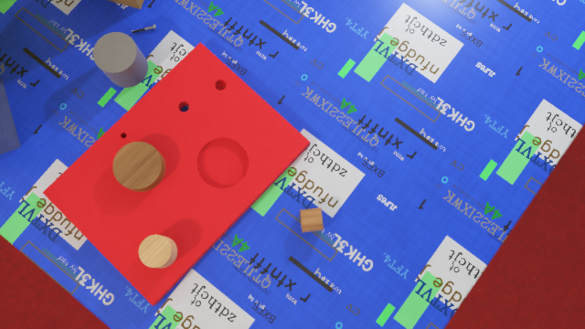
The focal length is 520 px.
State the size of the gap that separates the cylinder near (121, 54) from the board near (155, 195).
1.9 cm
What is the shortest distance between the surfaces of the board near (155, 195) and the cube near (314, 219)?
3.9 cm
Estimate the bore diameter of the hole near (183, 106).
1.1 cm
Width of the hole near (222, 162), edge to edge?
5.1 cm
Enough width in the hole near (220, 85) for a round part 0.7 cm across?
yes
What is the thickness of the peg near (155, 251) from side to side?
3.0 cm
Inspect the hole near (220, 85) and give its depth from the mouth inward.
0.7 cm
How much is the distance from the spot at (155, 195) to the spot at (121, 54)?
14.1 cm
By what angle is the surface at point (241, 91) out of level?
0 deg
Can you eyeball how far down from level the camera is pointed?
78 deg
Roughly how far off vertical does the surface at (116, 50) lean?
90 deg
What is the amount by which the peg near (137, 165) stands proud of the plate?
1.6 cm
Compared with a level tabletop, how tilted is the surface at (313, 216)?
0 deg
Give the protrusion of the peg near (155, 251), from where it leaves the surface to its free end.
2.6 cm
